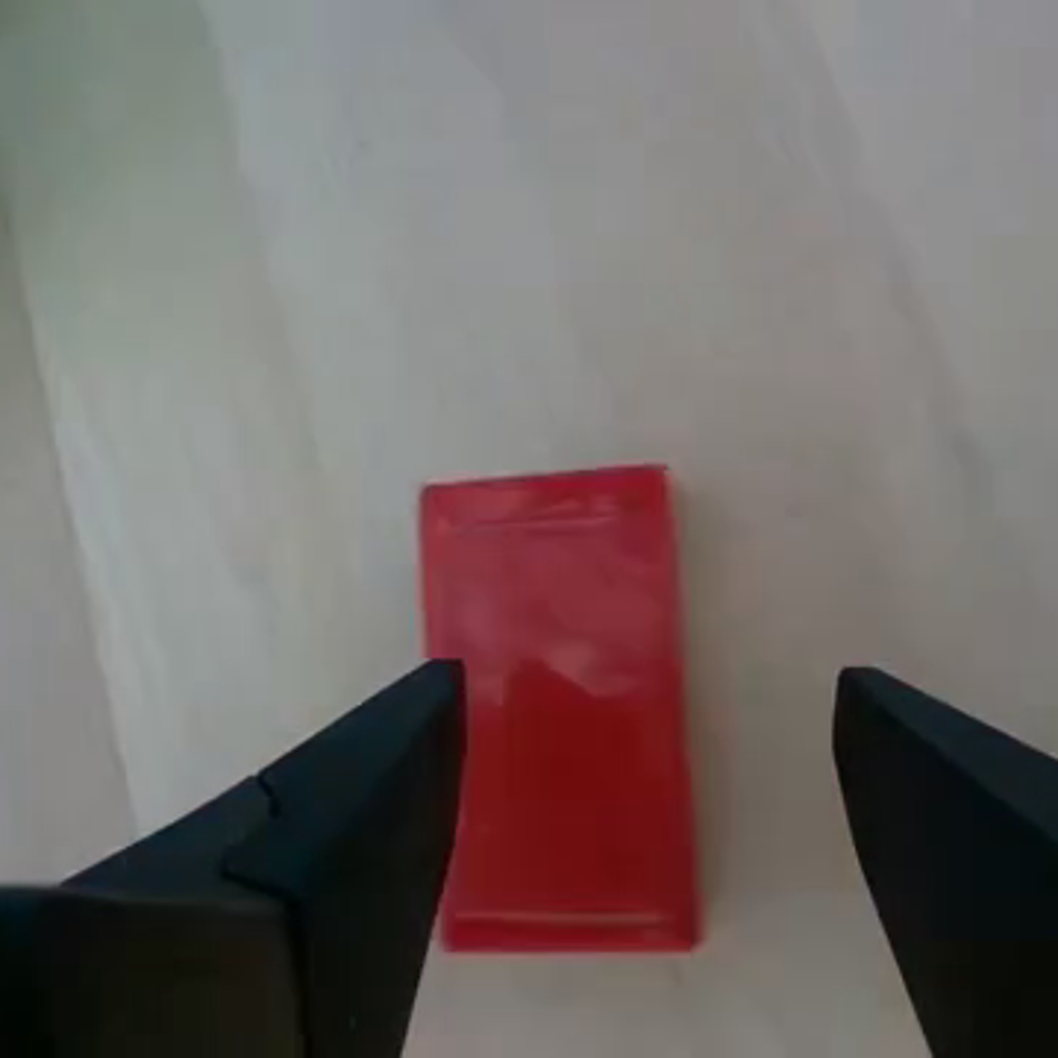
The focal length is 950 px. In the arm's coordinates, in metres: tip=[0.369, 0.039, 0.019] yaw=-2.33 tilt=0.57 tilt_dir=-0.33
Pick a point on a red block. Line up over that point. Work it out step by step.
Red block: at (553, 571)
Going straight down, the gripper lands at: (661, 703)
Offset right in the image ~ -0.013 m
Offset up in the image ~ 0.017 m
Image right, in the arm's axes = (cos(yaw), sin(yaw)) = (cos(-2.33), sin(-2.33)) = (-0.688, -0.725)
Image up, in the arm's axes = (-sin(yaw), cos(yaw)) = (0.725, -0.688)
Move = offset right * image right + offset up * image up = -0.013 * (-0.688, -0.725) + 0.017 * (0.725, -0.688) = (0.021, -0.002) m
Target = tip + move = (0.369, 0.039) + (0.021, -0.002) = (0.390, 0.037) m
Distance to move = sqrt(0.021**2 + (-0.002)**2) = 0.021 m
Lined up before the move (within 0.02 m)? 0.021 >= 0.02, so no
